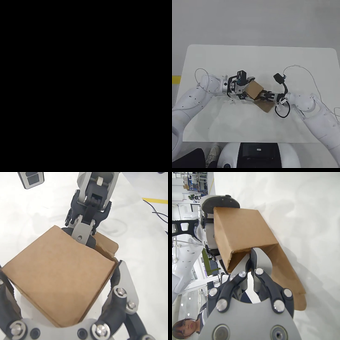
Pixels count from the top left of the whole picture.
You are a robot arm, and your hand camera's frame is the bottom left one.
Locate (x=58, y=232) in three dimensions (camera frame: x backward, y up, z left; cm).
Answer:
(-12.8, 2.7, 2.9)

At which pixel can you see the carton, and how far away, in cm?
(58, 270), 9.9 cm

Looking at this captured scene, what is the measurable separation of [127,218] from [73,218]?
0.702ft

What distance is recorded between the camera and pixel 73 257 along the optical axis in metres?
0.111

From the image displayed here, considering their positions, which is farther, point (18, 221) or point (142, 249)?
point (142, 249)

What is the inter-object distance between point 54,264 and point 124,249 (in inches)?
7.14

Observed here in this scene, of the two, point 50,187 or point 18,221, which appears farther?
point 50,187

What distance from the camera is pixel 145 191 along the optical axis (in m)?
1.786

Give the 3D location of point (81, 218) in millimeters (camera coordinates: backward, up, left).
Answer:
(-135, 45, 3)

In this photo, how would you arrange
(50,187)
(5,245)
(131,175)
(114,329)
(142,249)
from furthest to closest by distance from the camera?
(131,175) > (50,187) > (142,249) > (5,245) > (114,329)

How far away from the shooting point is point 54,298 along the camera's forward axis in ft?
0.285

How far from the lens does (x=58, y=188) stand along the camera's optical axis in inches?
12.91

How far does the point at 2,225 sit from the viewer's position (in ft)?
0.688

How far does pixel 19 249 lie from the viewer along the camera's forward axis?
0.618 ft

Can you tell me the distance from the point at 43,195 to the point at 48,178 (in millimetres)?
112

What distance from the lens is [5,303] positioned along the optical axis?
0.063 meters

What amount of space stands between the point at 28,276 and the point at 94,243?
0.328 ft

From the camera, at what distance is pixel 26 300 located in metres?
0.148
